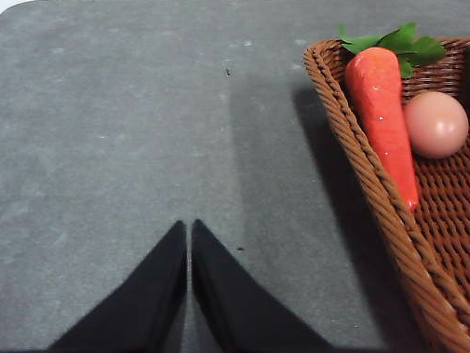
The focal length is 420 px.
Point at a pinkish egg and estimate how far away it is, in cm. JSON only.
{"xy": [436, 115], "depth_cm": 29.4}
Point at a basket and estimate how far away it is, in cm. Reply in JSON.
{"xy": [448, 301], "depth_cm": 16.1}
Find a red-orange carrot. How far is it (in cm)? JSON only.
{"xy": [373, 80], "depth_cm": 31.6}
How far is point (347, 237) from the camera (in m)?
0.27
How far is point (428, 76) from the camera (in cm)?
37.0
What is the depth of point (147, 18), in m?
0.63
